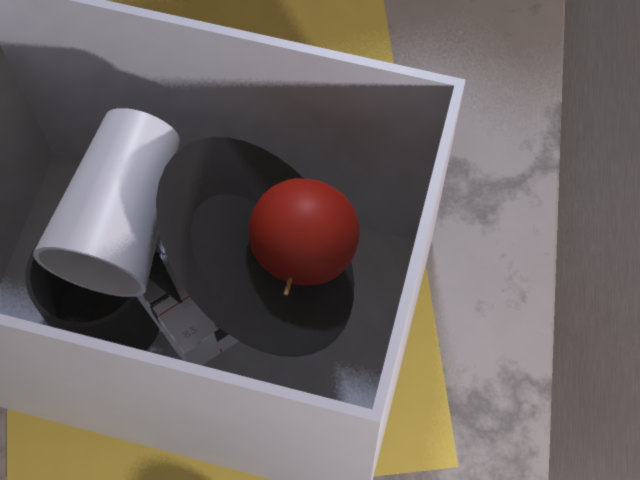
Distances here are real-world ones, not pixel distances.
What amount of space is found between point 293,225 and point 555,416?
1.195m

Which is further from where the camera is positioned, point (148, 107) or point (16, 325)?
point (148, 107)

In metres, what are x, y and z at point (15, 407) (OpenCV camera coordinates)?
(-0.208, 0.114, 0.744)

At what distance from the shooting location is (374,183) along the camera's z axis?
73.6cm

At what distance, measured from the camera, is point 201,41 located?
0.631 m

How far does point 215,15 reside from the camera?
2.912 feet

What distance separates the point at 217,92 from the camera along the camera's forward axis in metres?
0.680

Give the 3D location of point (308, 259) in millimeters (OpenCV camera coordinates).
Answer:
(-6, 11, 610)

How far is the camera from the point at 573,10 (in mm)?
2009

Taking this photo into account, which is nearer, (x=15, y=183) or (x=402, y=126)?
(x=402, y=126)

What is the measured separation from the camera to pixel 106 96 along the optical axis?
724 millimetres

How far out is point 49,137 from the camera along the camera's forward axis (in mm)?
807

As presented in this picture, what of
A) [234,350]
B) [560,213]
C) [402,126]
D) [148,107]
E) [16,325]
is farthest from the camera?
[560,213]

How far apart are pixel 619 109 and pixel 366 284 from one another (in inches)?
49.83

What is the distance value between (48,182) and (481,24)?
0.365 meters

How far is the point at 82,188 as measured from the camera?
0.614 metres

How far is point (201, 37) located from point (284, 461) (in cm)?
26.0
